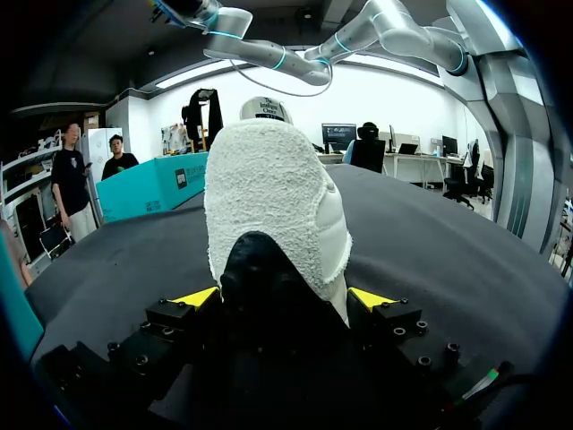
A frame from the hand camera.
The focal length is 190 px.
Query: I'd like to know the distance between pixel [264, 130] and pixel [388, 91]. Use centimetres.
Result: 400.8 cm.
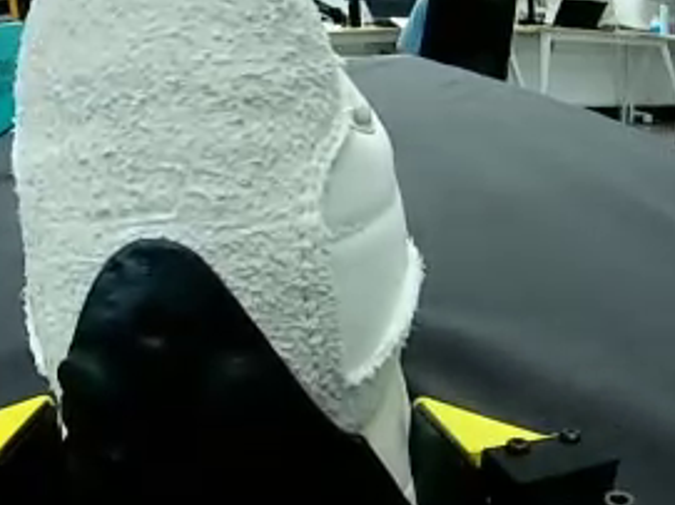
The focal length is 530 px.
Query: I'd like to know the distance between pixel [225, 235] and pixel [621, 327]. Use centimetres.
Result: 16.0 cm.
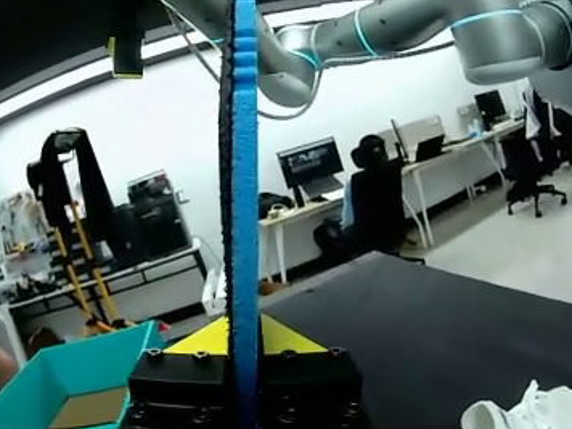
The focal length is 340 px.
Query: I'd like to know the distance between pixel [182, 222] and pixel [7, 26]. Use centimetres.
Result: 262.4 cm.
